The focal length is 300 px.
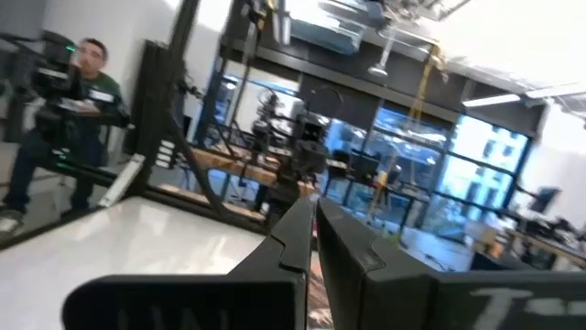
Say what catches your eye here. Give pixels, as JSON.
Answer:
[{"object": "person", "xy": [105, 82]}]

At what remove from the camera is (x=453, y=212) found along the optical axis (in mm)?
4628

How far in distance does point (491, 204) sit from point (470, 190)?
38.8 centimetres

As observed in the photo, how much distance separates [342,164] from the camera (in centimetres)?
63.5

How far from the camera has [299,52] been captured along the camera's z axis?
450.7cm

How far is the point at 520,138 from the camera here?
4441mm

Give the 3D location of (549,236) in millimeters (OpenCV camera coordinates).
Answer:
(2524, 702, 2888)

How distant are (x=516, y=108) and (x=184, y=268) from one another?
17.675 ft

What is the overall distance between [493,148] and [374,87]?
204.9 cm

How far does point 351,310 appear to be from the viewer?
2.66 inches

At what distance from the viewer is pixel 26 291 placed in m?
0.357

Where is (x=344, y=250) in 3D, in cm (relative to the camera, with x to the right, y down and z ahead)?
(1.3, 2.0, 7.1)

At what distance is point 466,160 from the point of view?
453.7 centimetres

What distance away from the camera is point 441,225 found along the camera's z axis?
4.654 m

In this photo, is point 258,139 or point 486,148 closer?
point 258,139

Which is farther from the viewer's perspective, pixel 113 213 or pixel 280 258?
pixel 113 213

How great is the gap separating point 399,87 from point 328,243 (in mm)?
4842
